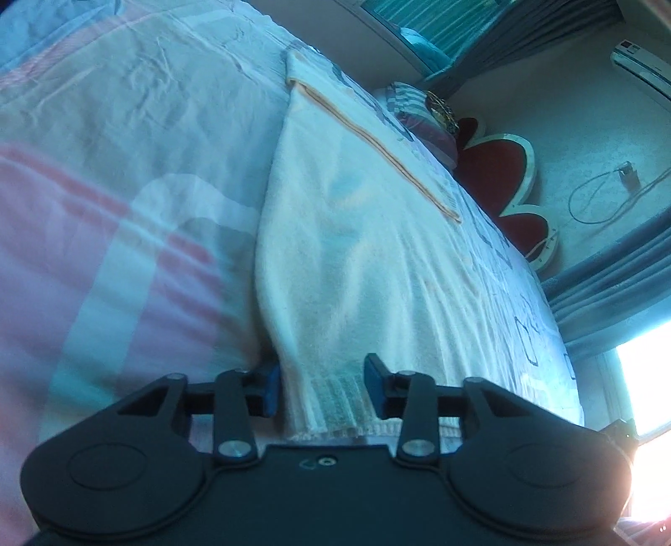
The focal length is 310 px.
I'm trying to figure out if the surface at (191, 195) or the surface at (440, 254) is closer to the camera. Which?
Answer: surface at (191, 195)
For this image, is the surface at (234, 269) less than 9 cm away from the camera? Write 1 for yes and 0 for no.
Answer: 0
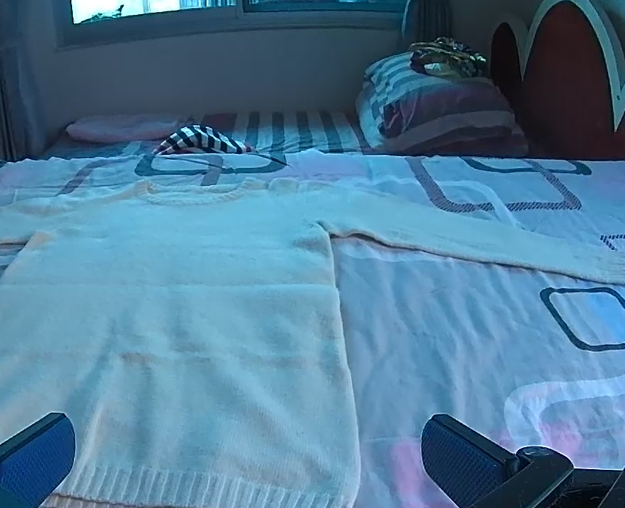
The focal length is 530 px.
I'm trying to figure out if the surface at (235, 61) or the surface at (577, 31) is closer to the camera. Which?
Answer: surface at (577, 31)
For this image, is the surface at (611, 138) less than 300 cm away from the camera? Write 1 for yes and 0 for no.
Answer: 1
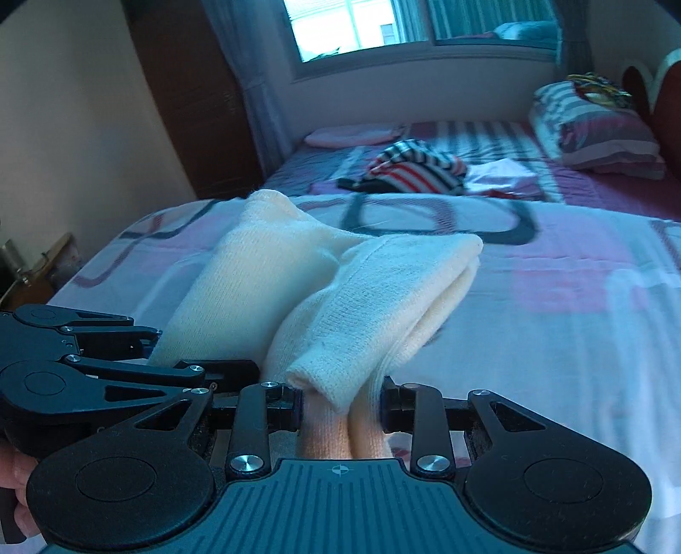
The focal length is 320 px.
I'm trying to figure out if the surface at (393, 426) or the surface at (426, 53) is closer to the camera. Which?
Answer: surface at (393, 426)
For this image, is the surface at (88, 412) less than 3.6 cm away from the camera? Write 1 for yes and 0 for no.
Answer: 0
